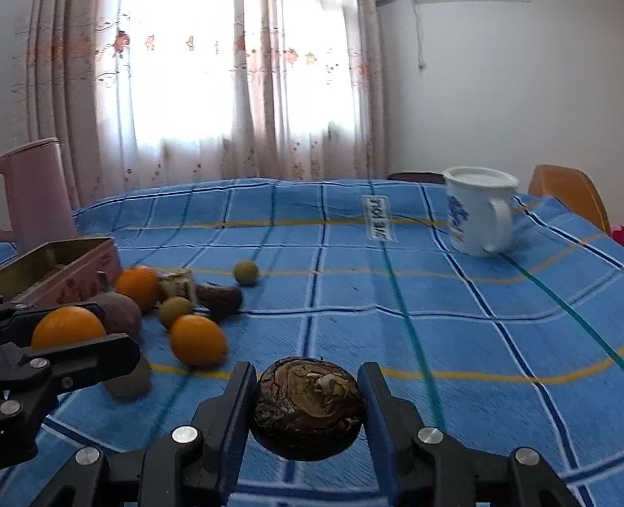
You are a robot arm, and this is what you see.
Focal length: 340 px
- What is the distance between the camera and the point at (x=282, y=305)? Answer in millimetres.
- 279 mm
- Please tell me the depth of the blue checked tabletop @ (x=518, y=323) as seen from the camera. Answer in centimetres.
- 23.5 cm
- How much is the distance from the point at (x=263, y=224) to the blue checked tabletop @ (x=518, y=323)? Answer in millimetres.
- 367 mm
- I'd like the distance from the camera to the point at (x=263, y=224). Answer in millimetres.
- 491 mm
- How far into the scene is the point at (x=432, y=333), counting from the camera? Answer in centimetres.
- 22.5 cm
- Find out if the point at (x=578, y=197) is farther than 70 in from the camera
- Nope
